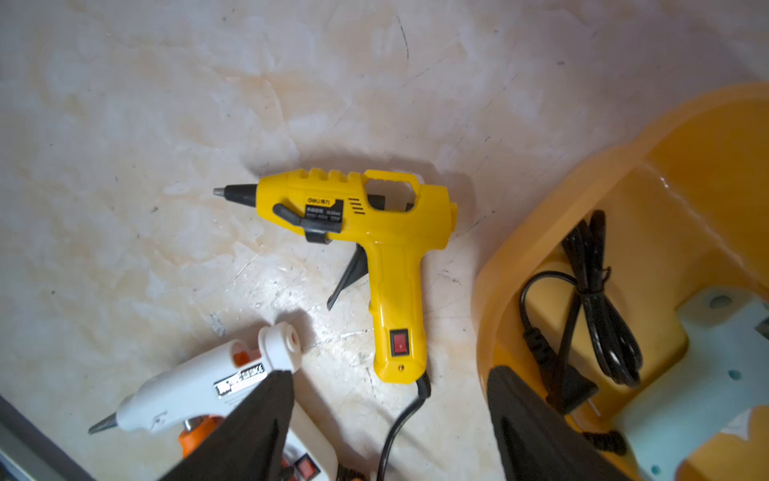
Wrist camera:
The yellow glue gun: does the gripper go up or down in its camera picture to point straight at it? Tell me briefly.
In the picture, up.
